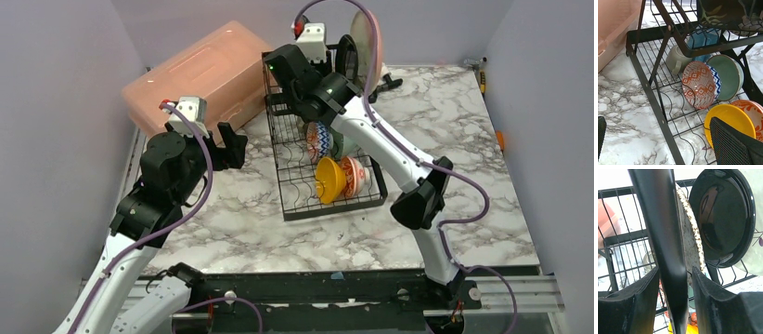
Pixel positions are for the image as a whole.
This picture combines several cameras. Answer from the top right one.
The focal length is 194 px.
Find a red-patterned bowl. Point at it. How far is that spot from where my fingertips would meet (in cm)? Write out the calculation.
Where the fingertips would meet: pixel (657, 121), depth ~ 14.9 cm
Red-patterned bowl: pixel (697, 84), depth ~ 51.3 cm
Forward = object depth - fingertip depth = 51.3 - 14.9 = 36.4 cm
Right of the fingertips ~ 8.9 cm
Down from the fingertips ~ -5.2 cm
Straight-line distance = sqrt(forward**2 + right**2 + down**2) = sqrt(36.4**2 + 8.9**2 + (-5.2)**2) = 37.8 cm
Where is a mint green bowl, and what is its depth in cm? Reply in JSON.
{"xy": [729, 74], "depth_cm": 47.5}
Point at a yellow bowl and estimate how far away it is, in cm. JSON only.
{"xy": [729, 116], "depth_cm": 43.3}
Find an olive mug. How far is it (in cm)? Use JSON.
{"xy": [677, 60], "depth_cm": 49.0}
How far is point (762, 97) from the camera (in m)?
0.50
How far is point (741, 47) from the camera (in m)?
0.66
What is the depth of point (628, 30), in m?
0.49
